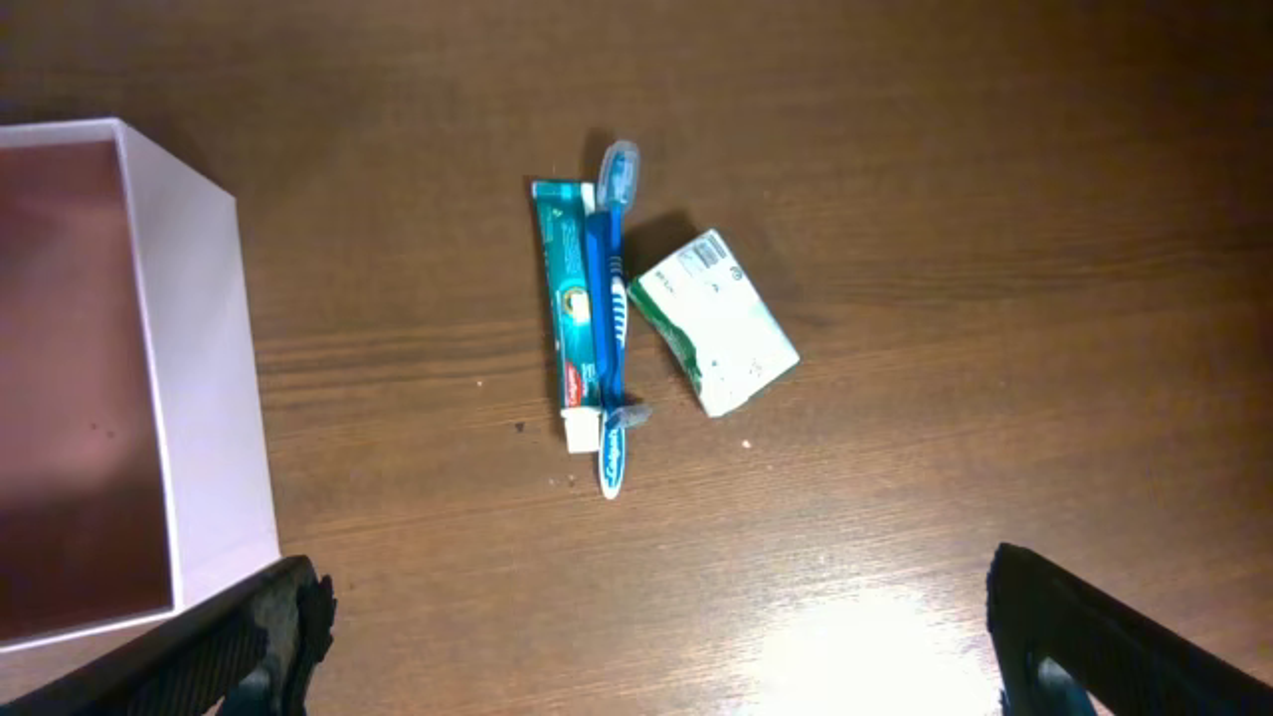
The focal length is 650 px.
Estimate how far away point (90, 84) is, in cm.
33.5
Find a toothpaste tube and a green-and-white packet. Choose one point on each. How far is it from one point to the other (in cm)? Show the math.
Toothpaste tube: pixel (563, 197), depth ≈ 35.3 cm
Green-and-white packet: pixel (697, 297), depth ≈ 33.3 cm
Gap across the image ≈ 9.0 cm
Depth gap = 35.3 - 33.3 = 2.0 cm
Distance = sqrt(gap across the image^2 + depth gap^2) = sqrt(9.0^2 + 2.0^2) = 9.2 cm
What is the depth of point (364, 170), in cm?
34.9
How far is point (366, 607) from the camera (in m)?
0.330
